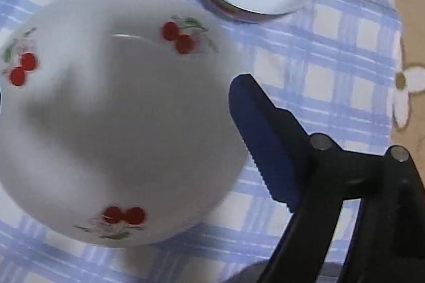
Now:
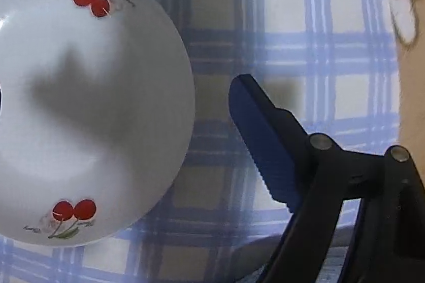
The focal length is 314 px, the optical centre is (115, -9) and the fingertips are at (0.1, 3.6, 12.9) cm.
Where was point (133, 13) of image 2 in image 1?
[214, 58]
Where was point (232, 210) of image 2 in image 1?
[250, 233]
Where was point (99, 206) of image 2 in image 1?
[149, 215]
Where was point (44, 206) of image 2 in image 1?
[94, 209]
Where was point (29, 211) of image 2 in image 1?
[79, 211]
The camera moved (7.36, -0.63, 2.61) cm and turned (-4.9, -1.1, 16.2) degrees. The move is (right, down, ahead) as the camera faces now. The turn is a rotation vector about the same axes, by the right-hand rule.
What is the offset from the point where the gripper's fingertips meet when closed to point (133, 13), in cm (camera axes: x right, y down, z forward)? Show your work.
Same point in image 1: (214, 58)
Lens distortion: small
With the camera's turn undone = (214, 58) rotated by (4.9, 1.1, -16.2) degrees = (231, 0)
Disparity in x = 231 - 133 = 98 px
Pixels from centre = 231 - 115 = 116 px
Depth = (focal length × move right - pixels from centre × move ahead) / disparity = (314 × 7.36 - 116 × 2.61) / 98 = (2311.04 - 302.76) / 98 = 2008.28 / 98 = 20.5 cm
Right of the camera = (x - centre x) × depth / focal length = (133 - 115) × 20.5 / 314 = 1.2 cm
Down from the camera = (y - centre y) × depth / focal length = (13 - (-9)) × 20.5 / 314 = 1.4 cm
Offset = (right, down, depth) - fingertips = (1.2, 1.4, 20.5) - (0.1, 3.6, 12.9) = (1.1, -2.2, 7.6) cm
Would the fingertips close on that exact spot? no
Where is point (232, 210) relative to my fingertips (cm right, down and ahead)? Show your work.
Same point in image 1: (250, 233)
Lens distortion: too large to triangulate
Depth by eye ≈ 14.6 cm
Right of the camera ≈ 7.1 cm
Down from the camera ≈ 13.2 cm
Offset = (right, down, depth) - fingertips = (7.1, 13.2, 14.6) - (0.1, 3.6, 12.9) = (7.0, 9.6, 1.7) cm
Would the fingertips close on that exact spot? no
